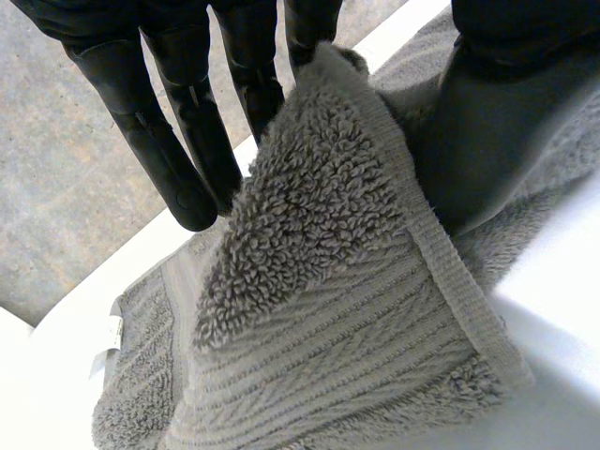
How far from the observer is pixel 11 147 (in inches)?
20.76

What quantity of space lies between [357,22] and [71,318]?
687 mm

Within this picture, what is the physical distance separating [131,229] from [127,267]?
0.124 metres

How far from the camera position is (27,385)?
0.427m

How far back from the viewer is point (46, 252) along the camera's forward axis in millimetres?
580

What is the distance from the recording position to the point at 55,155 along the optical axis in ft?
1.806

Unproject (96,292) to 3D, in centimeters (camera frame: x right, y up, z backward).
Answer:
(-29.5, -9.4, -52.7)

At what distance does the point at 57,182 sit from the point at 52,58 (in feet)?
0.582

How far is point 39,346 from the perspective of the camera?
1.658 feet

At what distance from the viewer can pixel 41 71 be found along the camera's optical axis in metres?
0.518

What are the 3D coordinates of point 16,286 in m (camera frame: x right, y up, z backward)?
(-0.450, -0.092, -0.577)

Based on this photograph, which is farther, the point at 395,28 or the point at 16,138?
the point at 395,28

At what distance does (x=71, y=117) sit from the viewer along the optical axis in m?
0.546

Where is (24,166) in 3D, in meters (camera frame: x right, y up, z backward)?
(-0.408, 0.091, -0.539)

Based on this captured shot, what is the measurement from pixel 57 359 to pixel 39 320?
0.688 ft

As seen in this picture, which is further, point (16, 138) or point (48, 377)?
point (16, 138)

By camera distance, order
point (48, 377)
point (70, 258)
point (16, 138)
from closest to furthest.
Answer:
1. point (48, 377)
2. point (16, 138)
3. point (70, 258)

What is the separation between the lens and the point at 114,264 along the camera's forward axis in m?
0.565

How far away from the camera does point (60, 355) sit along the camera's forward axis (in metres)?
0.445

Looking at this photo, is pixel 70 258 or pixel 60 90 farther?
pixel 70 258

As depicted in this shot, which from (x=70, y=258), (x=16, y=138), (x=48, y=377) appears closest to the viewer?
(x=48, y=377)

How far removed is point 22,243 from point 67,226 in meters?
0.067

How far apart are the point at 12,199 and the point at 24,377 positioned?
26.2cm
